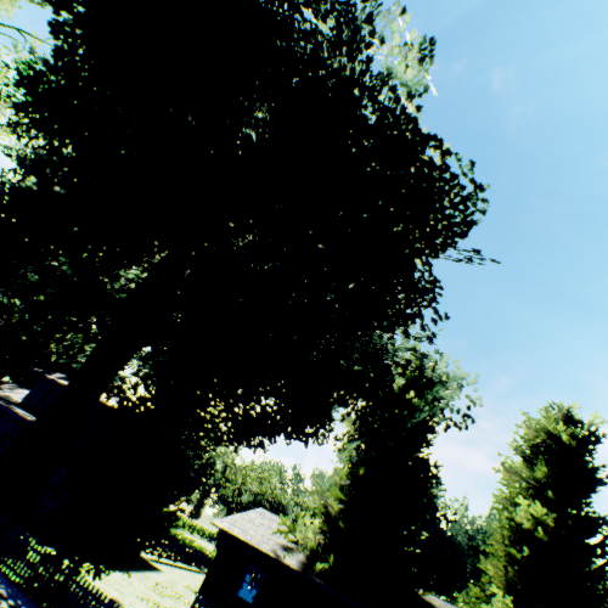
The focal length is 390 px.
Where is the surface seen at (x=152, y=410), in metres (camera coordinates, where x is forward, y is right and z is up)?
(10.91, -4.43, -3.13)

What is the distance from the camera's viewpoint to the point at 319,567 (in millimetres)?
18783

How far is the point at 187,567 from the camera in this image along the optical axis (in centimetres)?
3491

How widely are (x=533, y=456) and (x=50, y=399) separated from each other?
40.5 meters

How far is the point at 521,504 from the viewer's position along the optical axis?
30839 mm

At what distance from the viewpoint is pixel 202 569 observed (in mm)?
38471

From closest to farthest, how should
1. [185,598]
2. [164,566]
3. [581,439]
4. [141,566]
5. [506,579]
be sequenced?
[185,598]
[141,566]
[506,579]
[164,566]
[581,439]

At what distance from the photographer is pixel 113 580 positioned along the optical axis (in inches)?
717

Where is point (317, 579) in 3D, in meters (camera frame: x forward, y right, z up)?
(18.45, 0.67, -13.73)

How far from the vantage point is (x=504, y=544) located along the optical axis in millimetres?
29416

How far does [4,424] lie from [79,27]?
31.1m

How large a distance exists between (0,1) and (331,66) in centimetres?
1730

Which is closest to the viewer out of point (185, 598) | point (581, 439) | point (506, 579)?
point (185, 598)

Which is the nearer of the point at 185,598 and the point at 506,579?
the point at 185,598

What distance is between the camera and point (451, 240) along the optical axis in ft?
56.5

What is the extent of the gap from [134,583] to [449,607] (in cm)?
1759

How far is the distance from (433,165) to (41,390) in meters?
35.4

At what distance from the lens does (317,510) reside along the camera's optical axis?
23.7 meters

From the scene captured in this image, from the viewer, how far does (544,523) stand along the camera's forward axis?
2738 centimetres

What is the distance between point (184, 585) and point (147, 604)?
10321 millimetres

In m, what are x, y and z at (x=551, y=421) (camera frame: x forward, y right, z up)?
(32.81, 20.37, -9.86)

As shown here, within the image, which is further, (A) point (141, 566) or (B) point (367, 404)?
(A) point (141, 566)

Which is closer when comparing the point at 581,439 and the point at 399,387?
the point at 399,387
